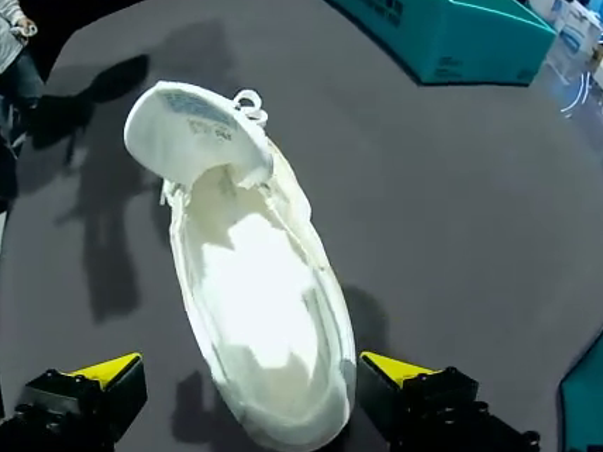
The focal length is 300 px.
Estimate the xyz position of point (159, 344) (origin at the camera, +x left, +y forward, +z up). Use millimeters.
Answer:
(115, 213, -98)

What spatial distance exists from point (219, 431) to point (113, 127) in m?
0.376

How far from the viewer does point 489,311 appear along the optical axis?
0.233 m

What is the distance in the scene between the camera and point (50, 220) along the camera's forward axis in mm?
262

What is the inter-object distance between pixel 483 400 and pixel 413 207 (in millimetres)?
195

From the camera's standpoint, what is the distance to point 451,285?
24.4 cm

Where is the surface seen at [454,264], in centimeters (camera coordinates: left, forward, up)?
(-14.5, 25.3, -3.2)

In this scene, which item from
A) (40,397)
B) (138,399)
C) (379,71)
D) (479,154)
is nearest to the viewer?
(40,397)

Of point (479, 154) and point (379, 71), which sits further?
point (379, 71)

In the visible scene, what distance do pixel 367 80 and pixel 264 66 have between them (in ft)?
0.457

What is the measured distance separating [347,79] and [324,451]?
0.407m

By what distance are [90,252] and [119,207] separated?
56 millimetres

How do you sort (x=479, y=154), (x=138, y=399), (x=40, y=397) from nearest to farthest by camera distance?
(x=40, y=397), (x=138, y=399), (x=479, y=154)

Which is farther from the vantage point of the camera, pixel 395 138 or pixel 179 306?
pixel 395 138

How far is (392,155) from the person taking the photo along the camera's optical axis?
303 millimetres

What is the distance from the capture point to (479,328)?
0.227 metres

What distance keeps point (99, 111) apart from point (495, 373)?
1.886ft

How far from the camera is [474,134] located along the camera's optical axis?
1.076 feet

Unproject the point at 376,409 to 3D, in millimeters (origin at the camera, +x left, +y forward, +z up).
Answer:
(-31, 93, -66)

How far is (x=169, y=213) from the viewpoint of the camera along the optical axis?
267mm

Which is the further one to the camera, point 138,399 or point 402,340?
point 402,340

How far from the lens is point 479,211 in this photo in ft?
0.913

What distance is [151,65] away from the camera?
38.6 centimetres
